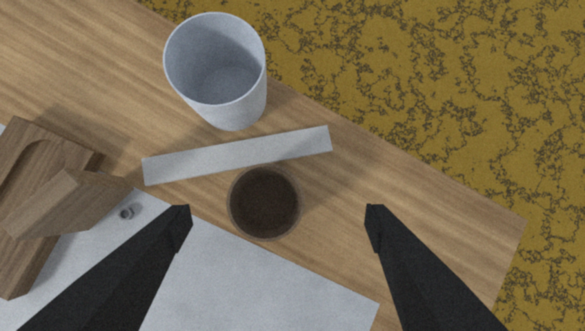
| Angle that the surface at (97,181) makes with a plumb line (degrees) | 0 |
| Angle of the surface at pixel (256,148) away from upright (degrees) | 90 |
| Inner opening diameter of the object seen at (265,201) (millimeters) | 48 |
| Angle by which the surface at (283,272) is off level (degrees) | 0 |
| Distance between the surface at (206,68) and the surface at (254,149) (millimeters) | 80 |
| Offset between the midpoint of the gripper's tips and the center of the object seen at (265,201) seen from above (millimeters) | 10 |
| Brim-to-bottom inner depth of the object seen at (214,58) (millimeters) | 65 |
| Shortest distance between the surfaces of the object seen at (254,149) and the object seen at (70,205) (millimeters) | 11 |
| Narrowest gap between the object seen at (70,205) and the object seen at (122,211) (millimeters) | 6 |
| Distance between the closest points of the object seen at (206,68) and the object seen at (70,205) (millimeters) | 80 |
